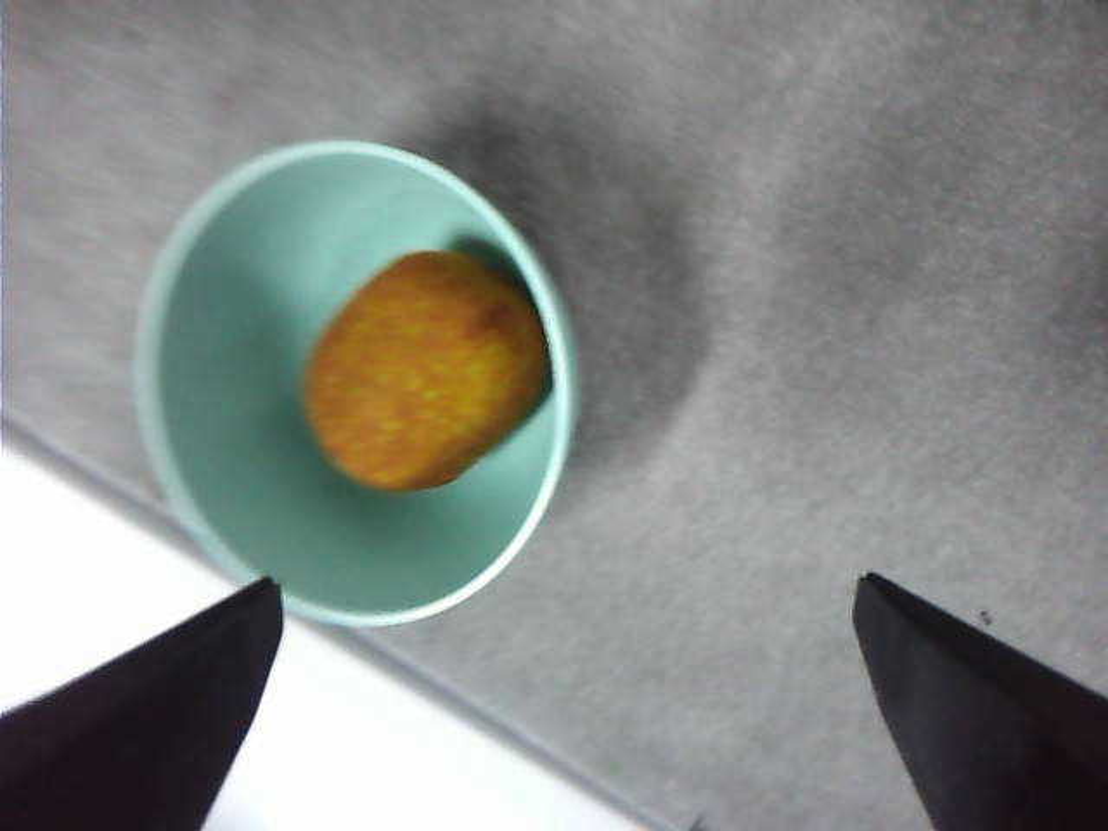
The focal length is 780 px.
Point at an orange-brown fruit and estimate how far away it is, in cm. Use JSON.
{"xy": [426, 371], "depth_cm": 19.6}
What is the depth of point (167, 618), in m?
0.29
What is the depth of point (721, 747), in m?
0.23
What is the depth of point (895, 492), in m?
0.21
